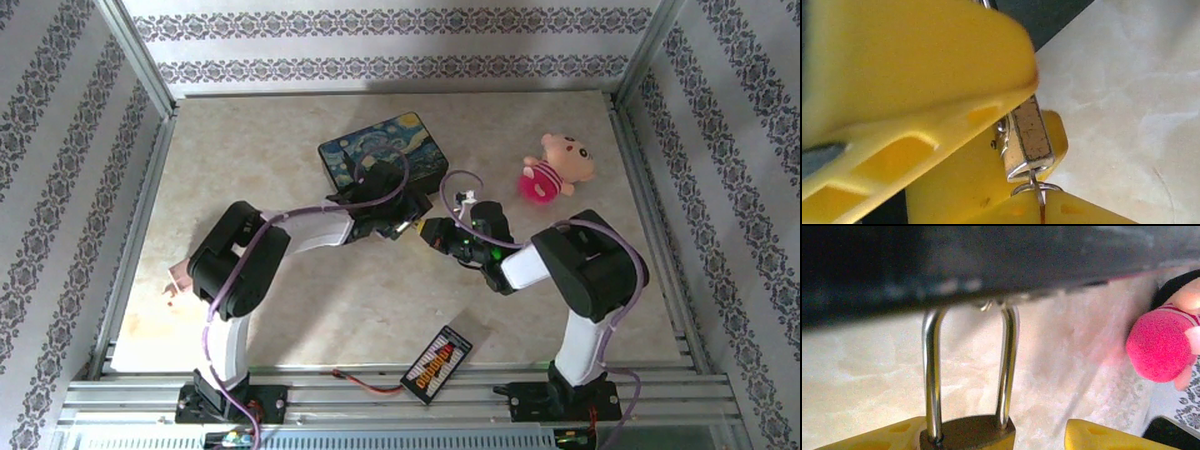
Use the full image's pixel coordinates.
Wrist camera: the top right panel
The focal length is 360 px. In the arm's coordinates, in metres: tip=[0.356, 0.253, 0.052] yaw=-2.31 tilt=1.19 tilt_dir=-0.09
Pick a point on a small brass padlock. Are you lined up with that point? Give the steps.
Small brass padlock: at (1031, 136)
Where the gripper would land if lowered straight down: (1146, 211)
Offset right in the picture ≈ 0.004 m
Offset up in the picture ≈ 0.018 m
Picture right, in the arm's axes = (cos(yaw), sin(yaw)) = (cos(-2.31), sin(-2.31)) = (-0.674, -0.739)
Picture up, in the arm's axes = (-sin(yaw), cos(yaw)) = (0.739, -0.674)
Move = offset right · picture right + offset up · picture up = 0.004 · (-0.674, -0.739) + 0.018 · (0.739, -0.674) = (0.011, -0.015) m
Goal = tip + move = (0.356, 0.253) + (0.011, -0.015) = (0.367, 0.238) m
Length of the move = √(0.011² + (-0.015)²) = 0.019 m
Lined up (within 0.02 m)? 0.019 < 0.02, so yes
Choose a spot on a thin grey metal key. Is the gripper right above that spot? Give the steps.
Thin grey metal key: at (1038, 195)
Where the gripper would land if lowered straight down: (1146, 211)
Offset right in the picture ≈ 0.007 m (as if seen from straight overhead; perspective puts the point's pixel left of the landing spot)
Offset up in the picture ≈ 0.003 m
Picture right, in the arm's axes = (cos(yaw), sin(yaw)) = (cos(-2.31), sin(-2.31)) = (-0.674, -0.739)
Picture up, in the arm's axes = (-sin(yaw), cos(yaw)) = (0.739, -0.674)
Move = offset right · picture right + offset up · picture up = 0.007 · (-0.674, -0.739) + 0.003 · (0.739, -0.674) = (-0.003, -0.007) m
Goal = tip + move = (0.356, 0.253) + (-0.003, -0.007) = (0.353, 0.246) m
Length of the move = √((-0.003)² + (-0.007)²) = 0.008 m
Lined up (within 0.02 m)? 0.008 < 0.02, so yes
